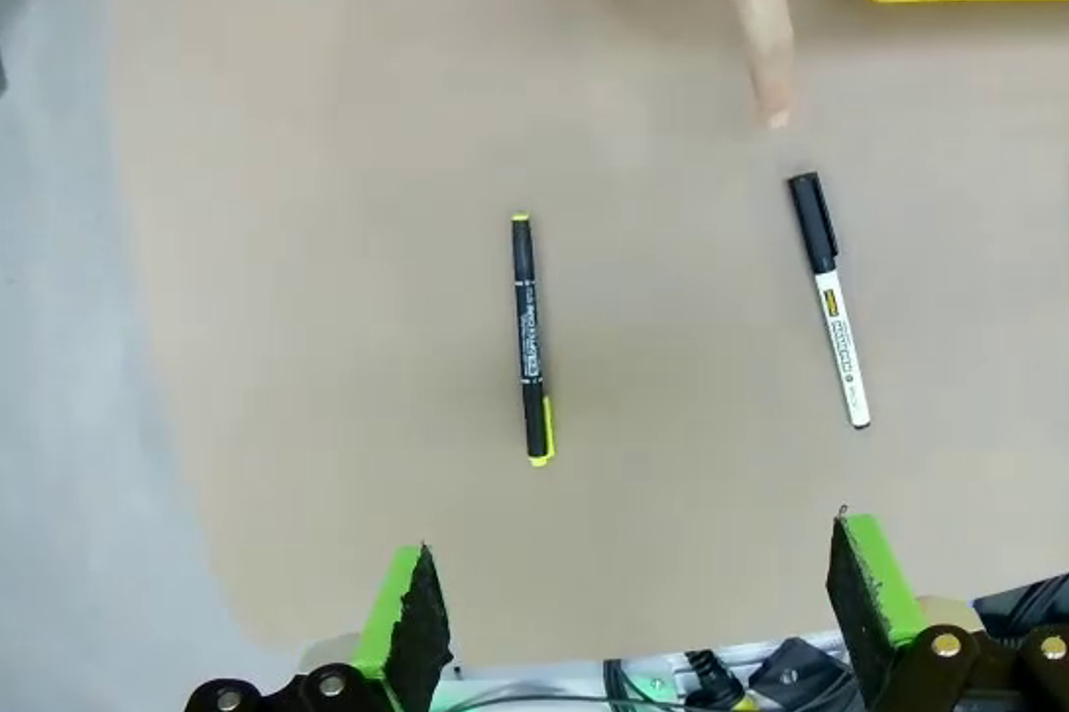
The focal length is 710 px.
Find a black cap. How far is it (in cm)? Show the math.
Position in the image: (806, 187)
Edges: (802, 176), (828, 270)
Size in the image = √((828 - 802)² + (270 - 176)²) = 98 px
Real size ≈ 5.0 cm
Distance = focal length · real size / size in the image = 710 · 5.0 / 98 = 36.2 cm
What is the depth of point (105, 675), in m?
1.55
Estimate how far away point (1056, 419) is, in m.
0.36
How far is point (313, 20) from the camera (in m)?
0.35
